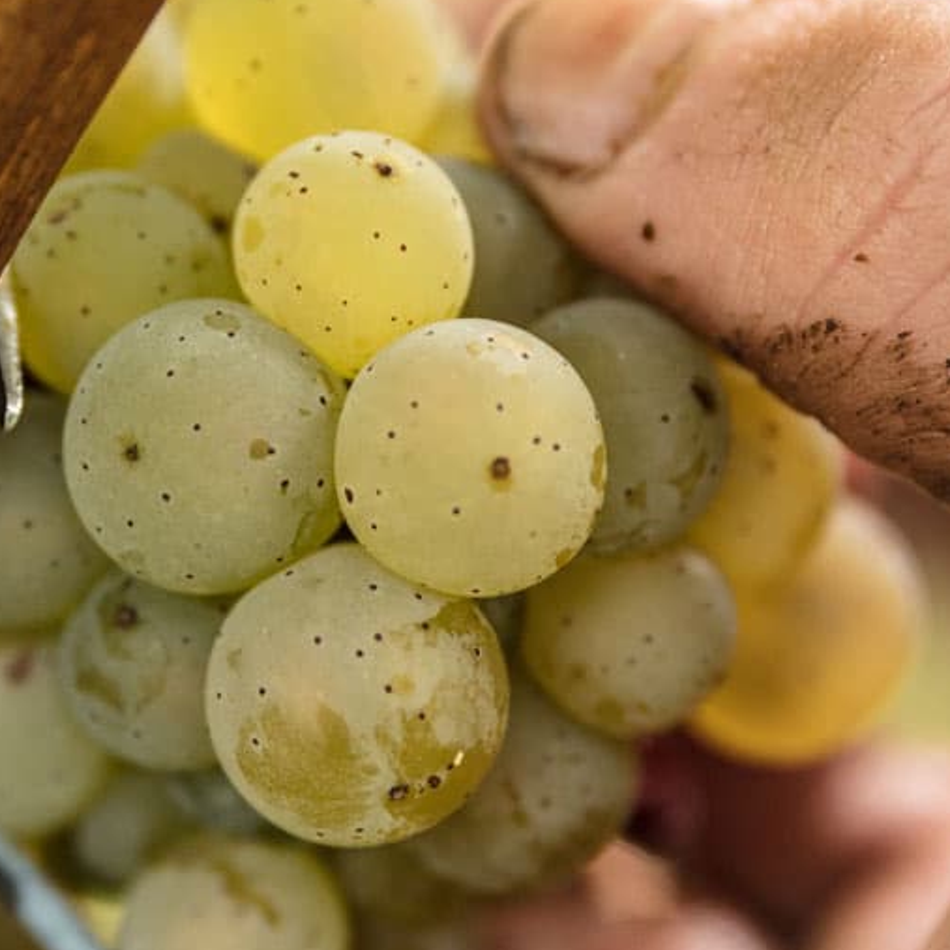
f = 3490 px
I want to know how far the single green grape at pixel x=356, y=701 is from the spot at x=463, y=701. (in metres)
0.006

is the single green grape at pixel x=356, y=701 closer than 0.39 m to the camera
Yes.

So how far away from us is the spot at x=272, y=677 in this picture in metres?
0.177

